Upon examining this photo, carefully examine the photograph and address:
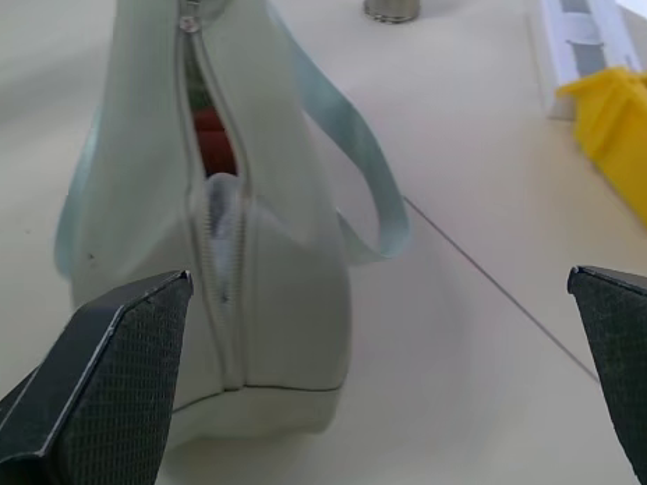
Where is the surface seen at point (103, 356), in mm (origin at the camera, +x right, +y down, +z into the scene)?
(-27, 14, 67)

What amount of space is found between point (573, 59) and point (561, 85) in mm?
46

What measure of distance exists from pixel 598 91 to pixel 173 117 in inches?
13.32

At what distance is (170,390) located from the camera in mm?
86

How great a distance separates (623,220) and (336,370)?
0.954 feet

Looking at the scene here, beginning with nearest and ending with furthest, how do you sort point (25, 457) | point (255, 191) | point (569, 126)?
point (25, 457) → point (255, 191) → point (569, 126)

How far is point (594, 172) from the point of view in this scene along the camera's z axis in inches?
17.04

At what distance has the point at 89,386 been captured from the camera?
2.47 inches

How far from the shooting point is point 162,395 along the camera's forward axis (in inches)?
3.24

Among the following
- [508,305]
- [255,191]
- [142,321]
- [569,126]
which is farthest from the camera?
[569,126]

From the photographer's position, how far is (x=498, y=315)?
332 millimetres

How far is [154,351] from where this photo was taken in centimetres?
8.1

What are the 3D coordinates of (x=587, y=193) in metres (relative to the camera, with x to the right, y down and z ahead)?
(0.202, -0.038, 0.417)

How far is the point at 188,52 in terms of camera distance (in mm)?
218

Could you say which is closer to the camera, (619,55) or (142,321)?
(142,321)

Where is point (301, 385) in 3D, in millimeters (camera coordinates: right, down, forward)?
(-8, 56, 212)

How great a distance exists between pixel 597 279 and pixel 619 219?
1.152 feet

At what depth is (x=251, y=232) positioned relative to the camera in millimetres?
191

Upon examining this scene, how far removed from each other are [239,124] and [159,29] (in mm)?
57

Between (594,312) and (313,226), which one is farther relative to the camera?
(313,226)

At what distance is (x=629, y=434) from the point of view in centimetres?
8.1

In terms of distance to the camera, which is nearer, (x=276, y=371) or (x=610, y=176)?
(x=276, y=371)

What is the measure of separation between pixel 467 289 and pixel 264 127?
19.3cm
